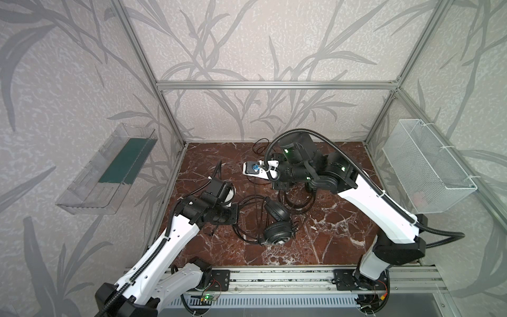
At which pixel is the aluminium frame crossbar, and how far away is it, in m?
(160, 84), 0.955 m
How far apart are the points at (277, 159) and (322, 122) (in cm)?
76.3
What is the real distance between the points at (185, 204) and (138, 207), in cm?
52.0
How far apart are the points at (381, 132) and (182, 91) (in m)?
1.14
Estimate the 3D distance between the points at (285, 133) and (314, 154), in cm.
8.0
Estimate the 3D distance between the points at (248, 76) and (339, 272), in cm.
95.4
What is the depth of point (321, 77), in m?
0.96
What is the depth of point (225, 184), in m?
0.59
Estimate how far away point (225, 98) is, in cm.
103.9
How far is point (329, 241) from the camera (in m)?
0.85
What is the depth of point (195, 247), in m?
0.84
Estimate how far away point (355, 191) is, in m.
0.40
